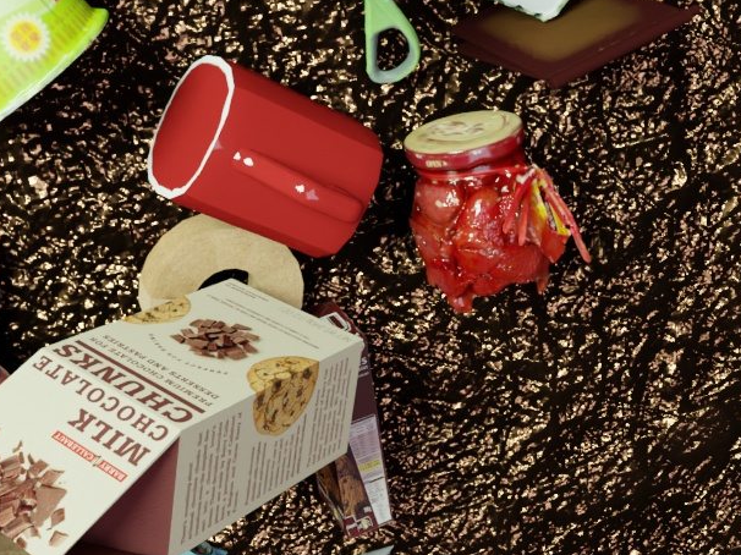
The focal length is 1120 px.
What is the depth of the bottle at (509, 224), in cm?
66.5
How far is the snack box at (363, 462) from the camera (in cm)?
70.8
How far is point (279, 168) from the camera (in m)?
0.555
